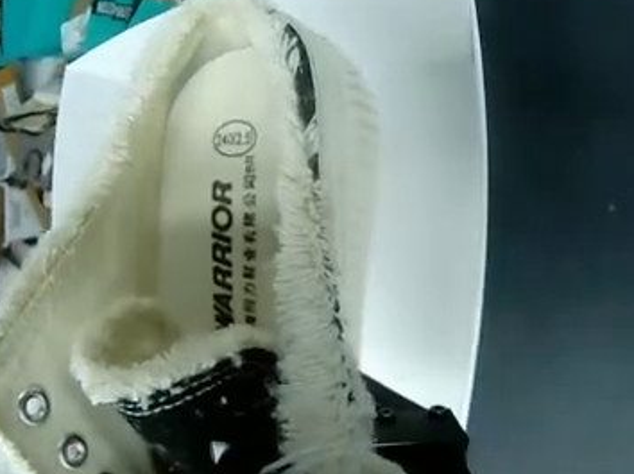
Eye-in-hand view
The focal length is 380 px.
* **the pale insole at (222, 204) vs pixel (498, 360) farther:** pixel (498, 360)
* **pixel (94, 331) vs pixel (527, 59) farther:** pixel (527, 59)
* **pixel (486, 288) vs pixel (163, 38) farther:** pixel (486, 288)
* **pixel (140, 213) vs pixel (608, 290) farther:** pixel (608, 290)
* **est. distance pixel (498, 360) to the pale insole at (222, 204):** 25 centimeters
